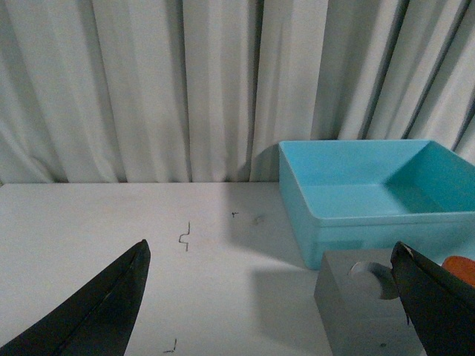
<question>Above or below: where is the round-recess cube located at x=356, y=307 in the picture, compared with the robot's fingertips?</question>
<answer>Below.</answer>
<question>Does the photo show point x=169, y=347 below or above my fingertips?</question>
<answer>Below.</answer>
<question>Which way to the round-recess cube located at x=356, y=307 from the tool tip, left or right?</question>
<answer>Right.</answer>
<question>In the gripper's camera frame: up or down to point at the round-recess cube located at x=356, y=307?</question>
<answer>Down.</answer>
